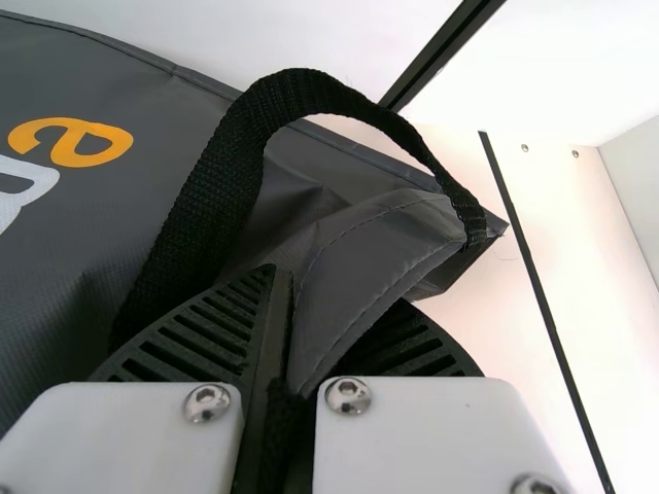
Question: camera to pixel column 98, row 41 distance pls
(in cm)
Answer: around 31.5 cm

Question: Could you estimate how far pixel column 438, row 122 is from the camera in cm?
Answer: around 53.9 cm

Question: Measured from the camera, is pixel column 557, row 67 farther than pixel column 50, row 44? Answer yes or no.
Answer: yes

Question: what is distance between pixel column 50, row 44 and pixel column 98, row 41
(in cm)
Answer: around 3.3 cm

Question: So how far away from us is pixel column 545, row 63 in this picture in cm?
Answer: around 46.4 cm

